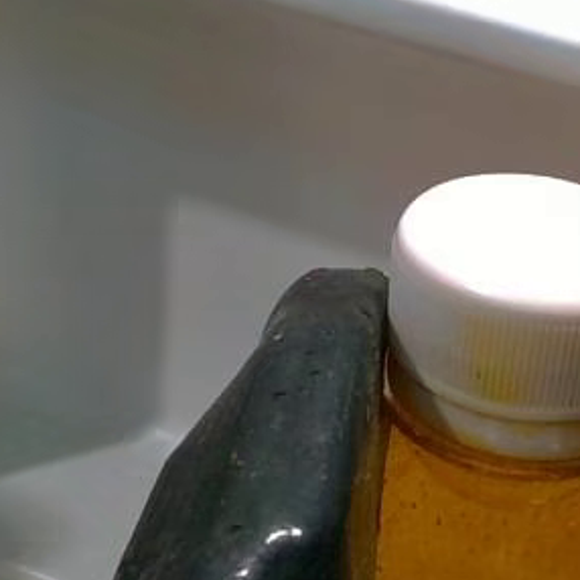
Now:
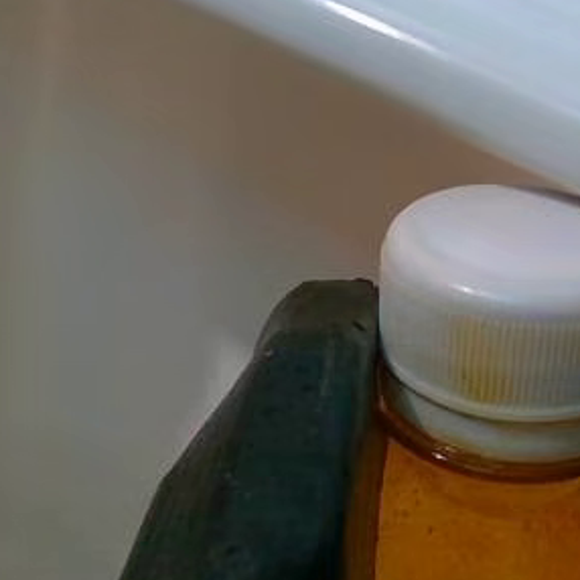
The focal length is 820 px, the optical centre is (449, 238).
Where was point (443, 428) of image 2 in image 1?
moved
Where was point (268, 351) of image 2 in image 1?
on the gripper
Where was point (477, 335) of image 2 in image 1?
moved
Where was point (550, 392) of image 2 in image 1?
moved
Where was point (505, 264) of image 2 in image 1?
moved
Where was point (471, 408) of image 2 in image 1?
moved
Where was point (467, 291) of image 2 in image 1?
moved
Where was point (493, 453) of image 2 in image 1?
moved
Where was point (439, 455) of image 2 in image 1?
moved
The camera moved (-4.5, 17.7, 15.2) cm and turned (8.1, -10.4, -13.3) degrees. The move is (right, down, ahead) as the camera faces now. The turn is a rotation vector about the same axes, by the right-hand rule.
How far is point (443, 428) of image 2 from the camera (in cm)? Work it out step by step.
In image 1: it moved, so can't triangulate
Depth by eye ≈ 7.6 cm
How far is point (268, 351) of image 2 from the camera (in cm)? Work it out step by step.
In image 1: it moves with the camera, so can't triangulate
Depth by eye ≈ 7.4 cm
